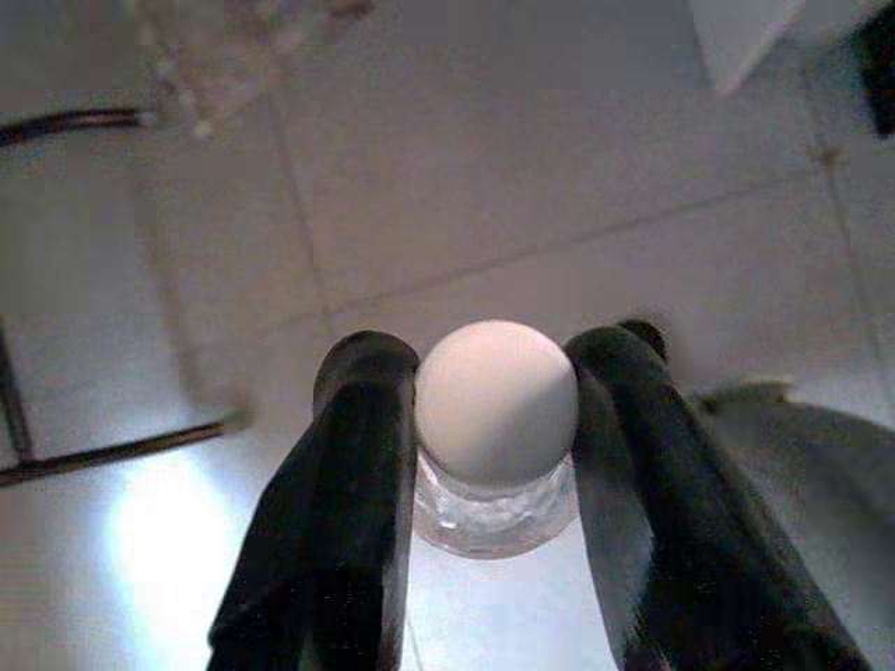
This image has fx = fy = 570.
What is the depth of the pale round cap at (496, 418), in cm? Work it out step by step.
True span ~ 2.6 cm
Opposite edges: (496, 320), (496, 488)
Span in pixels = 488 - 320 = 168 px
Depth = focal length * true span / span in pixels = 570 * 2.6 / 168 = 8.8 cm
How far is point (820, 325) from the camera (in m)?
0.597
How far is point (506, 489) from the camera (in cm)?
8.2
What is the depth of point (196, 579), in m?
0.789
